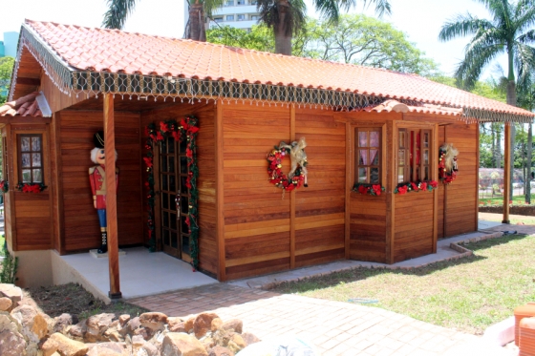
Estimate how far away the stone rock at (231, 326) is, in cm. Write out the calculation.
Endpoints: (222, 326), (242, 326)
True size ≈ 17.4 cm
Size in the image = 242 − 222 = 20 px
Focal length ≈ 470 px
Depth = focal length × true size ÷ size in the image = 470 × 17.4 ÷ 20 = 408.9 cm
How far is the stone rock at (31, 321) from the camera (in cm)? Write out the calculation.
Endpoints: (16, 307), (39, 342)
True size ≈ 33.7 cm
Size in the image = √((39 − 16)² + (342 − 307)²) = 42 px
Depth = focal length × true size ÷ size in the image = 470 × 33.7 ÷ 42 = 377.1 cm
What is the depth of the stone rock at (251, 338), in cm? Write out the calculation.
Endpoints: (245, 332), (252, 343)
True size ≈ 11.0 cm
Size in the image = √((252 − 245)² + (343 − 332)²) = 13 px
Depth = focal length × true size ÷ size in the image = 470 × 11.0 ÷ 13 = 397.7 cm
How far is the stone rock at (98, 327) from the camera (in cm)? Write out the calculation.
Endpoints: (87, 319), (114, 319)
True size ≈ 24.8 cm
Size in the image = 114 − 87 = 27 px
Depth = focal length × true size ÷ size in the image = 470 × 24.8 ÷ 27 = 431.7 cm
